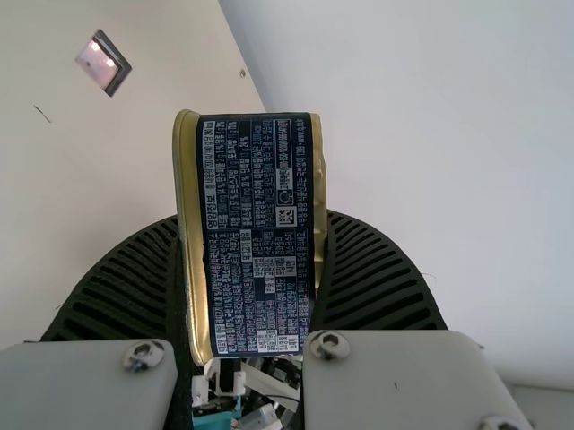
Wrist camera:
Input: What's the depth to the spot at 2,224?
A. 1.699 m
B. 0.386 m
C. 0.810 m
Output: B.
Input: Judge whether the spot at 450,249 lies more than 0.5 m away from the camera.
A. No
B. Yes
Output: B.
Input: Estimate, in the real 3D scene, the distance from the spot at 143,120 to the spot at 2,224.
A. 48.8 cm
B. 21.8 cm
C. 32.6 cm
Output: B.
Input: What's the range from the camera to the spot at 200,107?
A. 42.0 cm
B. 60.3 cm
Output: B.
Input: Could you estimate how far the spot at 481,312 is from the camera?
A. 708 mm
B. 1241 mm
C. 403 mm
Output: B.
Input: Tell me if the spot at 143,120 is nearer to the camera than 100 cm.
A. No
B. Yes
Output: B.
